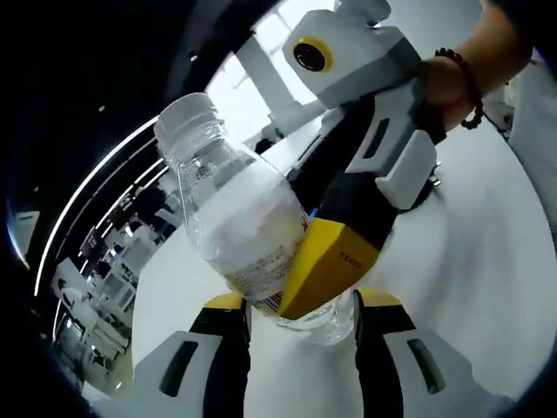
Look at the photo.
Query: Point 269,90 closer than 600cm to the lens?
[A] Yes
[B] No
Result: A
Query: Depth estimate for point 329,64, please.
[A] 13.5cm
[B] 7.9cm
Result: B
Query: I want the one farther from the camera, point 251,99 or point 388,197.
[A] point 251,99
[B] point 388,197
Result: A
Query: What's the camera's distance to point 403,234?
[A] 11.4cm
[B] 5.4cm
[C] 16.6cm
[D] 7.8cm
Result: C
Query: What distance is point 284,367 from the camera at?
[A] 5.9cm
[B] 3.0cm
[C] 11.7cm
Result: C
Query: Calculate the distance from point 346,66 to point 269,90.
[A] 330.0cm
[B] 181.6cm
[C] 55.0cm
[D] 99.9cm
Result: A
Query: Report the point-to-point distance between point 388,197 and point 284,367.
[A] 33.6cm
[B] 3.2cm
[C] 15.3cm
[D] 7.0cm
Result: C
